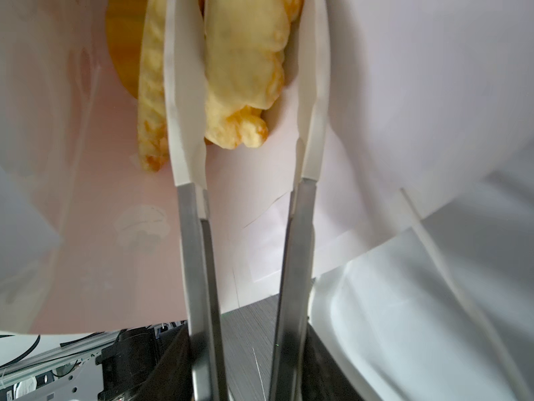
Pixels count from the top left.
Query: Distance from the jaw tips to the fake bread at (x=239, y=79) along the approach axis? [cm] Use a full sentence.
Result: In the gripper's forward direction, the gap from the tips to the fake bread at (x=239, y=79) measures 7.3 cm.
Query: Alignment to the fake bread at (x=239, y=79), two components please: lateral and vertical. [cm] Use a full sentence.
Result: Centering the claw on the fake bread at (x=239, y=79) means moving it 0.3 cm left and 8.9 cm up.
